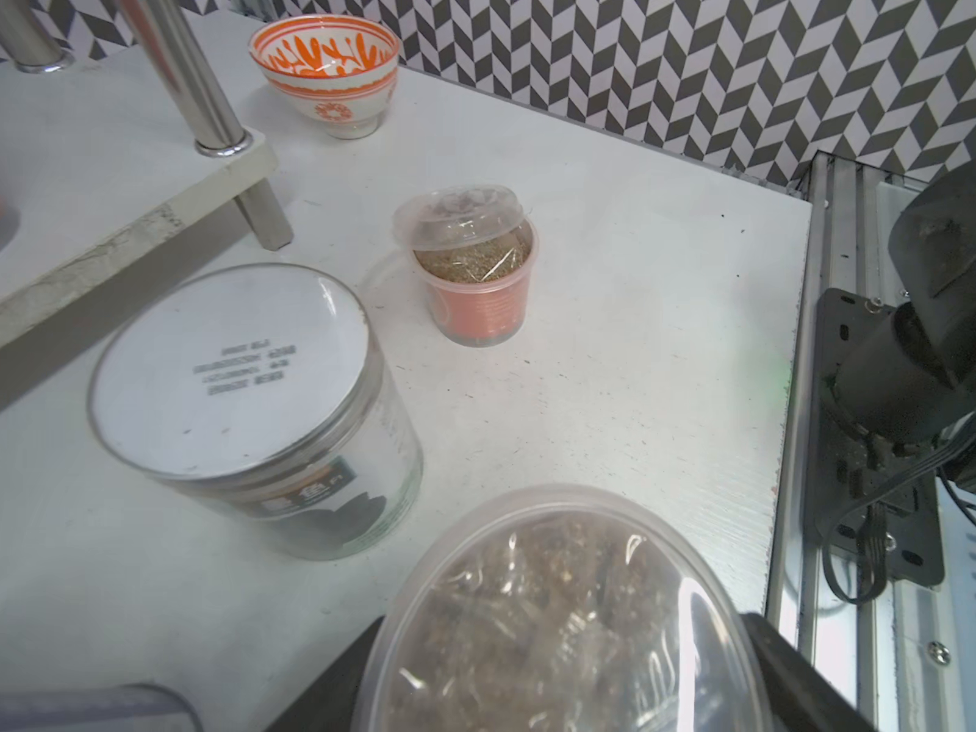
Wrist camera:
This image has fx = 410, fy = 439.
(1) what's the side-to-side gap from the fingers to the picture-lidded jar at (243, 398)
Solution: To be in line with the picture-lidded jar at (243, 398), the fingertips should slide 9.8 cm left.
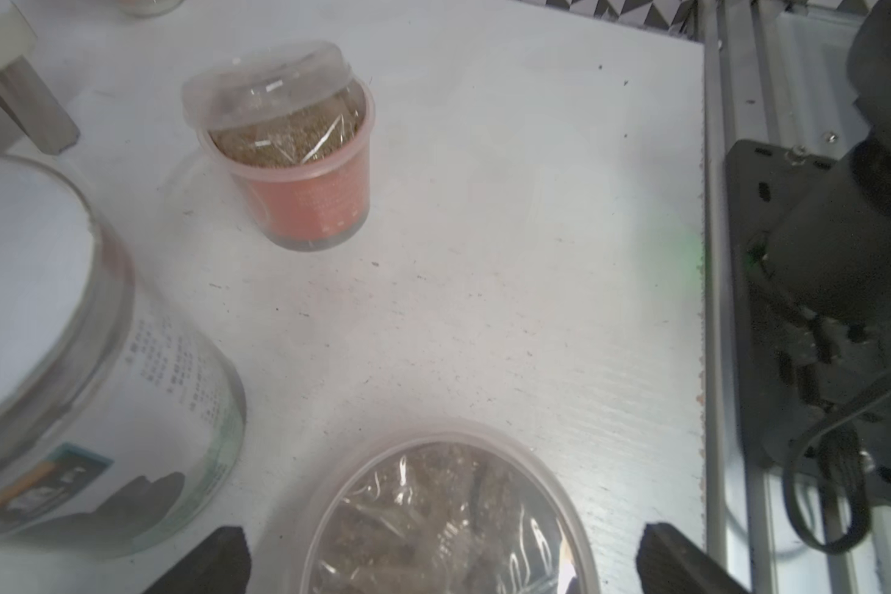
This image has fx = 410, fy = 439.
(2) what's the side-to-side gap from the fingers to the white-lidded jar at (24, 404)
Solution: To be in line with the white-lidded jar at (24, 404), the fingertips should slide 7.5 cm left.
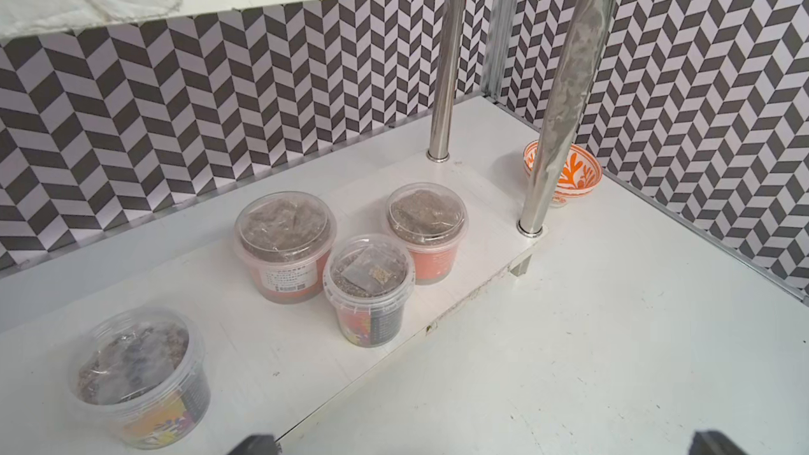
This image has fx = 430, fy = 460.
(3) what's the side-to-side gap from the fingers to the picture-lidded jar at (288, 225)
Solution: To be in line with the picture-lidded jar at (288, 225), the fingertips should slide 14.0 cm left.
